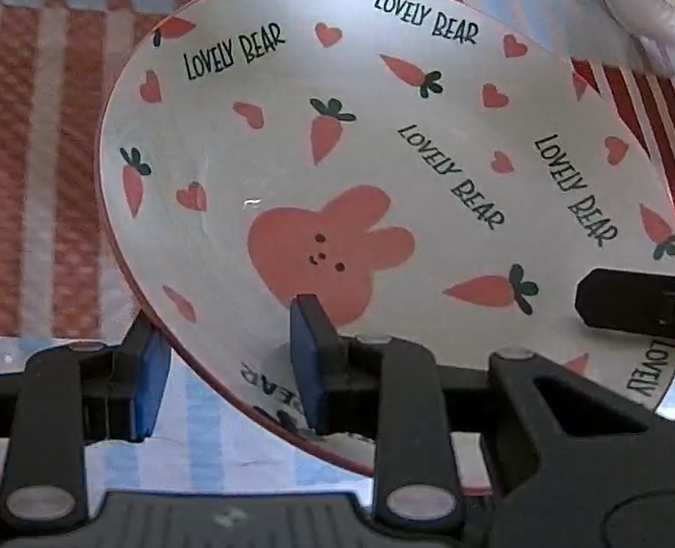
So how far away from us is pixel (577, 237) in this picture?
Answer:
8.3in
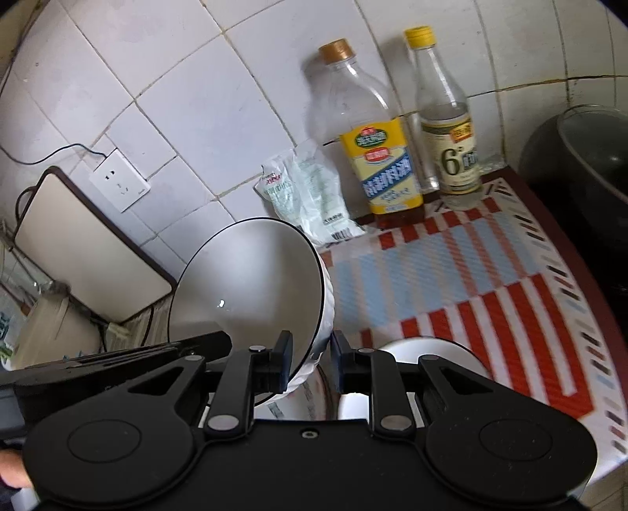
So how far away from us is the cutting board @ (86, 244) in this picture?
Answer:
17.5in
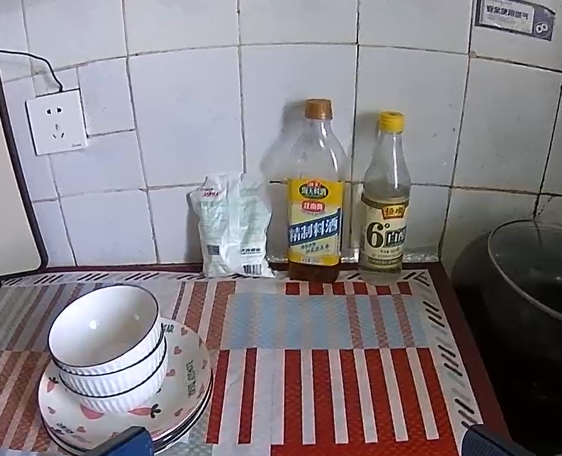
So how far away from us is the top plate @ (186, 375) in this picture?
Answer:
19.7in
